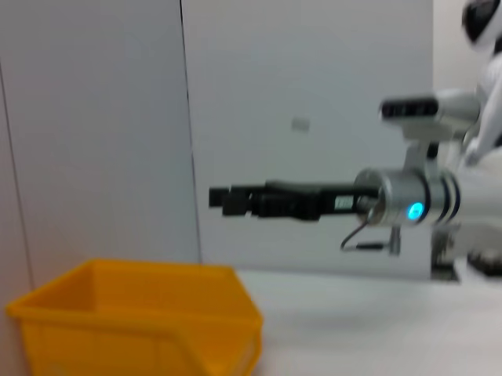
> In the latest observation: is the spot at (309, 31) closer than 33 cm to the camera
no
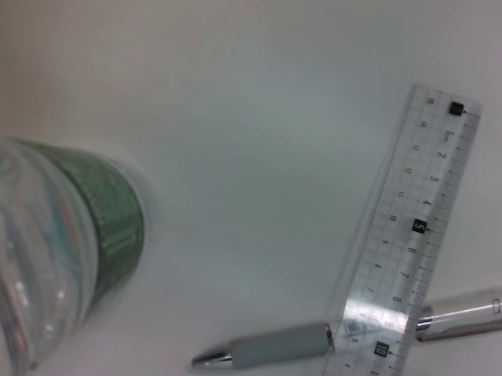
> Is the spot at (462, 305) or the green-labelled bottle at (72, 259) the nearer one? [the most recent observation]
green-labelled bottle at (72, 259)
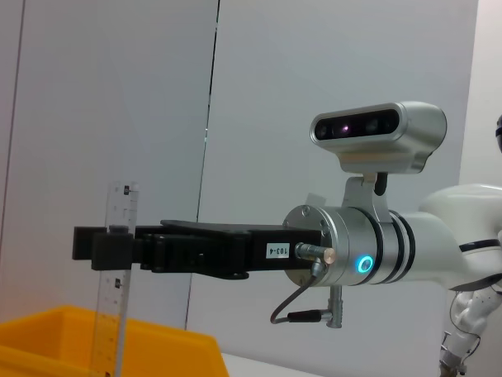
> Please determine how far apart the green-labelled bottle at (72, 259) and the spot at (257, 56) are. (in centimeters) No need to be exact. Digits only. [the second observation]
12
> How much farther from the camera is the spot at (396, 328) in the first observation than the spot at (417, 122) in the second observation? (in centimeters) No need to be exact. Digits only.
42
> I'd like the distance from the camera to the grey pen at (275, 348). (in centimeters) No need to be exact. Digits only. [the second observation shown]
19
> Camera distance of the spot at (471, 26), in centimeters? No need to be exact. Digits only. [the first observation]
178
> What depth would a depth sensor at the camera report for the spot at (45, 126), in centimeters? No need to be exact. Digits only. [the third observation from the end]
51
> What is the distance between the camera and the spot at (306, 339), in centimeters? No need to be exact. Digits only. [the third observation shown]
78
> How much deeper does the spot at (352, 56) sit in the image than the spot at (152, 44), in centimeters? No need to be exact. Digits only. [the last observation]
11
